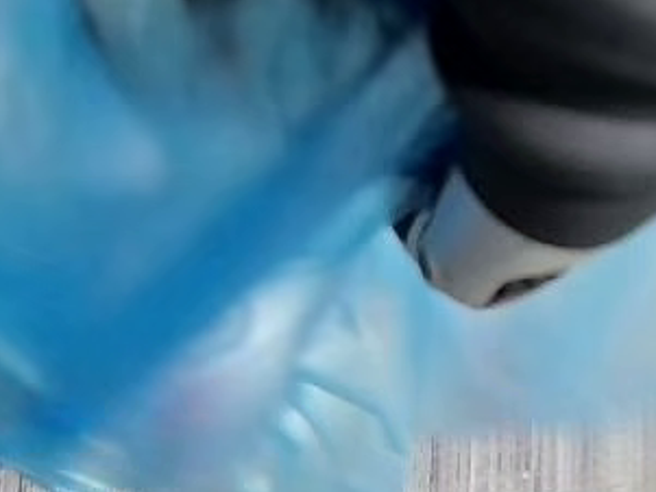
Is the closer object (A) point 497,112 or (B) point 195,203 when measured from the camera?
(A) point 497,112

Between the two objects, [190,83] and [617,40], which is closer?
[617,40]

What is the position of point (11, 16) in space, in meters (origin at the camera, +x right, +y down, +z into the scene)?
(-0.045, -0.033, 0.097)

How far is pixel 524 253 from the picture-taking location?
0.281 feet

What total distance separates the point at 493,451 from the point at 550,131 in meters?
0.803

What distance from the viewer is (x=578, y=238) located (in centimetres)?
7.8

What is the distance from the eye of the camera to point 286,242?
10.9cm

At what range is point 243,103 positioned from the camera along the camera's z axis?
3.80 inches

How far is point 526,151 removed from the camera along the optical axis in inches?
2.60

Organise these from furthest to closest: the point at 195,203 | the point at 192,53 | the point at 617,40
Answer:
the point at 195,203 → the point at 192,53 → the point at 617,40

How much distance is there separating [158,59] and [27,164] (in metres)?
0.027

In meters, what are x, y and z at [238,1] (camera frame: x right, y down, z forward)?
(-0.012, -0.033, 0.088)

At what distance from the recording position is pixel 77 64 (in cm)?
9.8

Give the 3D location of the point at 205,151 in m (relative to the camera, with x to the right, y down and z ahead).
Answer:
(-0.019, -0.015, 0.102)

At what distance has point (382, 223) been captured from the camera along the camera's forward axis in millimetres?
107

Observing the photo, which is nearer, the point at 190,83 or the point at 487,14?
the point at 487,14

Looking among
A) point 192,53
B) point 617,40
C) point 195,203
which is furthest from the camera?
point 195,203

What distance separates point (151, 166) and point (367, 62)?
42 mm

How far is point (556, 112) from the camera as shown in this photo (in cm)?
6.2

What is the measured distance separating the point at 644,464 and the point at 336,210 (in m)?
1.007

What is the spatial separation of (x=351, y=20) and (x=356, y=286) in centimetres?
5.8

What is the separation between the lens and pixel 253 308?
0.124m

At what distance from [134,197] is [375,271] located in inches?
2.74
